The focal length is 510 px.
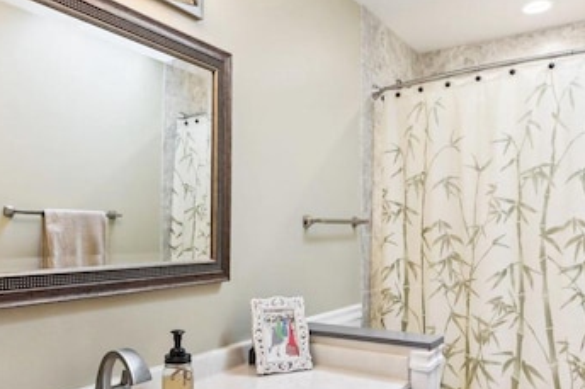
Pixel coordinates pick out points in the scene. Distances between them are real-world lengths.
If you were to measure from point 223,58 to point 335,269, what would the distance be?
1.08m

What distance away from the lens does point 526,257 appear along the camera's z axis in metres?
2.24

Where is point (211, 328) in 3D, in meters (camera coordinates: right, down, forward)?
(-0.26, 0.44, 1.62)

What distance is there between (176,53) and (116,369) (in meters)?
0.91

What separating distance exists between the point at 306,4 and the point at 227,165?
0.91 metres

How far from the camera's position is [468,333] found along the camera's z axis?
92.5 inches

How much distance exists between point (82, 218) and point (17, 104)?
296mm

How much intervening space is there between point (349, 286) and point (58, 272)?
5.02 ft

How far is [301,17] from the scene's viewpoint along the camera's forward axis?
7.14 feet

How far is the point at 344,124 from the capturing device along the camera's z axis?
96.3 inches

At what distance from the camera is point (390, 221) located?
8.62 ft

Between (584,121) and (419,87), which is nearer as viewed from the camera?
(584,121)

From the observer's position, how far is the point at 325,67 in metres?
2.32

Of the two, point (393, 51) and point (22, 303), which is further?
point (393, 51)

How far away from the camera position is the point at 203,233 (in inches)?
63.2

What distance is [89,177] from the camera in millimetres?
1300

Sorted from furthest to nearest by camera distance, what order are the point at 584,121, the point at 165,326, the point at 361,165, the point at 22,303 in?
1. the point at 361,165
2. the point at 584,121
3. the point at 165,326
4. the point at 22,303

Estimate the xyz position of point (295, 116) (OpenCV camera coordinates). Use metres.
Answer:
(0.01, -0.31, 2.09)

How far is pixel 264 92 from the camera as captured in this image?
1.93 metres

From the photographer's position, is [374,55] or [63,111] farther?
[374,55]

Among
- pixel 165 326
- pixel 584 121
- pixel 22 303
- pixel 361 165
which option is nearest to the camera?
pixel 22 303

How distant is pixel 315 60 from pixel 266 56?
1.17 feet

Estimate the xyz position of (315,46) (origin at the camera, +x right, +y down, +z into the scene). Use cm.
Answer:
(10, -62, 226)
